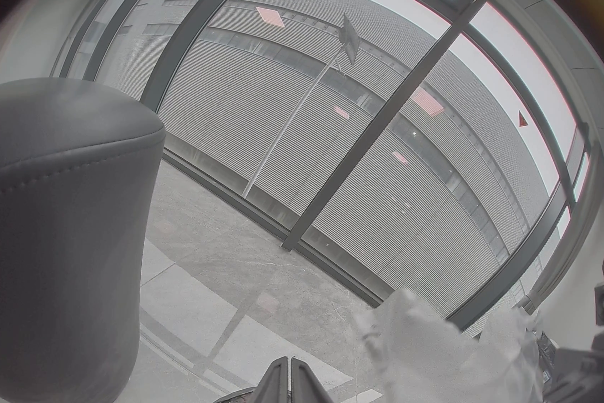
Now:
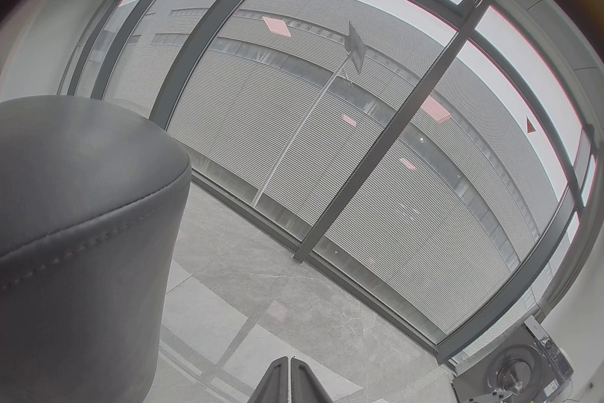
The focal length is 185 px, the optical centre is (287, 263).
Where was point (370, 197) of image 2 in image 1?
[359, 187]
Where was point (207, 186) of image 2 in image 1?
[196, 175]
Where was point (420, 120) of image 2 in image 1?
[413, 113]
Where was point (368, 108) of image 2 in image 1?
[362, 100]
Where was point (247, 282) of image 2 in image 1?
[234, 269]
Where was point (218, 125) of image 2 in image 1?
[208, 114]
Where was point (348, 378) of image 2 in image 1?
[336, 366]
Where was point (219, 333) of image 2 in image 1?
[204, 319]
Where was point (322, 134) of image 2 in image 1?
[313, 124]
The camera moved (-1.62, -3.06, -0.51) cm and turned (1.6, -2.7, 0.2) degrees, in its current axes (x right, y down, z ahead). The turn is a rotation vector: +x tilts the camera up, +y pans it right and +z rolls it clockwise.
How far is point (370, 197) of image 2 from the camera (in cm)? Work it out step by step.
Same point in image 1: (359, 187)
Lens distortion: too large to triangulate
Depth ~ 98.6 cm
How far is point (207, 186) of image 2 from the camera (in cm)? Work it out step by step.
Same point in image 1: (196, 175)
Lens distortion: too large to triangulate
Depth ~ 115.6 cm
